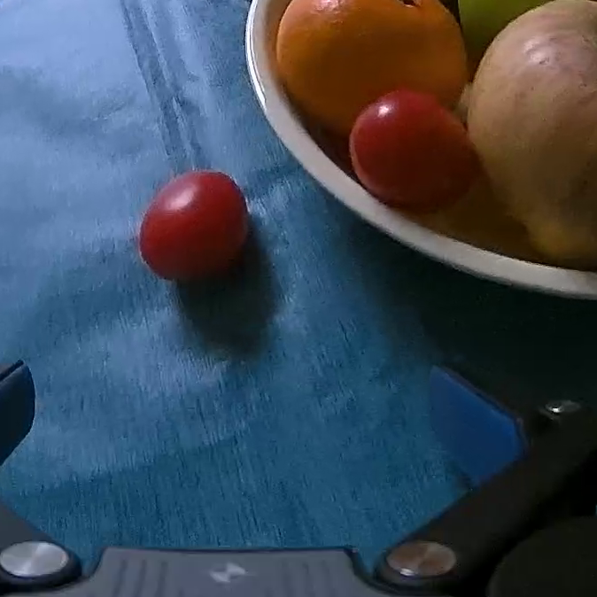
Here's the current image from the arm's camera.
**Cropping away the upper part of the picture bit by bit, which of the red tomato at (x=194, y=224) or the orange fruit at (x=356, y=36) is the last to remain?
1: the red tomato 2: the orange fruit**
1

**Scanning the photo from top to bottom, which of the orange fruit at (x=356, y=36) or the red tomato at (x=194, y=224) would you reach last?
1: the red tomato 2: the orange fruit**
1

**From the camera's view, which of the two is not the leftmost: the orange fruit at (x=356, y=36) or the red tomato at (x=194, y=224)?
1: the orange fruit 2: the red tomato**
1

